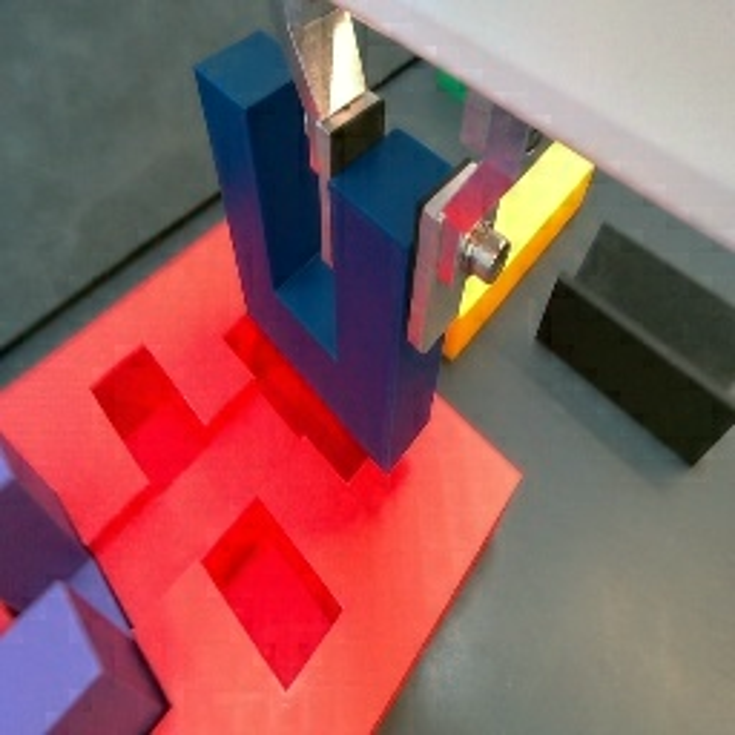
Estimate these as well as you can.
Operator: is the camera less than 500 mm away from point (653, 653)
(Y/N)
Robot: Y.
Operator: How far from the camera would you say point (182, 653) is? Answer in a sentence.
Robot: Point (182, 653) has a depth from the camera of 188 mm.
Operator: Is the distance from the camera to point (681, 343) smaller than the distance from the camera to point (24, 647)? (Y/N)
Robot: N.
Operator: Who is nearer to the camera, point (670, 529) or point (64, 159)? Answer in a sentence.
Robot: Between point (670, 529) and point (64, 159), the lens is nearest to point (670, 529).
